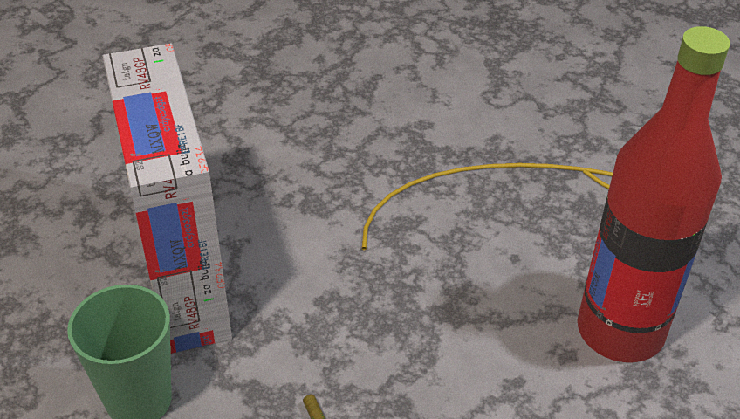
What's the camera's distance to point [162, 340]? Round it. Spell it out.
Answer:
Seventy-five centimetres
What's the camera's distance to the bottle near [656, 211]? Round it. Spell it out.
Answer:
Seventy-four centimetres
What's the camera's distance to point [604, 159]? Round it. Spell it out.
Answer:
One hundred four centimetres
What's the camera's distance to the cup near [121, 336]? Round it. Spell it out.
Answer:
Eighty-two centimetres
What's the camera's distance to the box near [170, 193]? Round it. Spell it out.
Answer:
Seventy-four centimetres
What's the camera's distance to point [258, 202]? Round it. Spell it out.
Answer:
Ninety-nine centimetres
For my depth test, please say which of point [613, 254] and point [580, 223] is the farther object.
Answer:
Point [580, 223]
